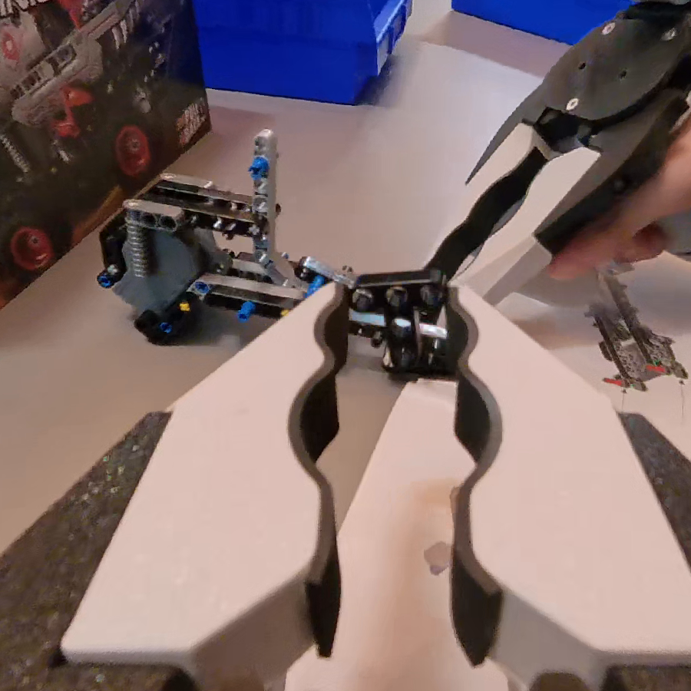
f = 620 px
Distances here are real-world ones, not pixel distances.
(1) Can you measure the point at column 576, row 553 to the point at column 676, row 125?
Solution: 234 millimeters
(2) Depth check: which is nearer the camera, the point at column 394, row 140 or the point at column 343, row 444?
Solution: the point at column 343, row 444
(3) What's the camera's distance to the point at column 130, row 136?
Solution: 378 millimeters
(4) Distance of the point at column 150, row 243 from the lens?
Solution: 267 millimeters
(5) Work out how far the point at column 590, row 76 is from the camera's viewpoint.
Solution: 259 millimeters
(6) i need the depth for the point at column 576, row 553
Solution: 71 millimeters
(7) Compute the norm of the vector from the point at column 150, row 243 to the point at column 130, row 136.
Solution: 143 millimeters
(8) Any idea how far the point at column 343, row 444 is from the point at column 590, row 76?
Solution: 188 millimeters
